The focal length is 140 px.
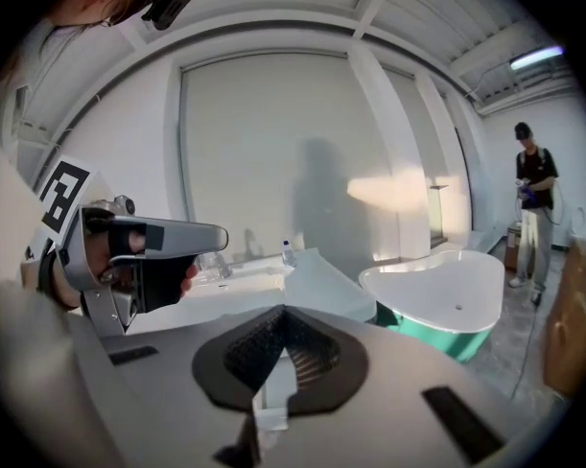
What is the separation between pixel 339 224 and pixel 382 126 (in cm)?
90.7

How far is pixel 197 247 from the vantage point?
110 millimetres

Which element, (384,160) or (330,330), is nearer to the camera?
(330,330)

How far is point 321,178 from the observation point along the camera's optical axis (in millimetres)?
914

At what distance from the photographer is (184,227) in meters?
0.103

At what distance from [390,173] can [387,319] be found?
1.079 m

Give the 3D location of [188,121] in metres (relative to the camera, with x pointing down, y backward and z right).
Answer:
(-0.820, -0.751, -0.747)

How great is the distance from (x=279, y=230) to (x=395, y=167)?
1.014 metres

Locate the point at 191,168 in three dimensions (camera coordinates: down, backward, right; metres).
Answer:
(-0.438, -0.793, -0.667)

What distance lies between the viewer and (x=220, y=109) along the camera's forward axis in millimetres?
777

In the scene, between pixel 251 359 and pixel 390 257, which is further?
pixel 390 257

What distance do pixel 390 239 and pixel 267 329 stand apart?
1.234m

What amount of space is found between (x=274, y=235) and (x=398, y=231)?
0.981 m

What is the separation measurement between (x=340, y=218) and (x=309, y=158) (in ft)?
1.473

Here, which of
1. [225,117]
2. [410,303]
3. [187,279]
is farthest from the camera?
[225,117]

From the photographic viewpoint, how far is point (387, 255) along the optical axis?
1.032m

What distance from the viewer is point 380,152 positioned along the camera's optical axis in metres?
0.958

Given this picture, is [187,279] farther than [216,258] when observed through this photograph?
No

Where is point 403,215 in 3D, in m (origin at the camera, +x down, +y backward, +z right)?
(-0.151, -0.982, 0.868)

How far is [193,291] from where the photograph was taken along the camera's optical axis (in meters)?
0.608

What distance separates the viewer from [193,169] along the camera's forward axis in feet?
2.610

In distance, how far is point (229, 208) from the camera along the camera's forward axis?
2.797 ft

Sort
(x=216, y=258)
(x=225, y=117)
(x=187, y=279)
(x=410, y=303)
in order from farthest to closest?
(x=225, y=117)
(x=216, y=258)
(x=410, y=303)
(x=187, y=279)
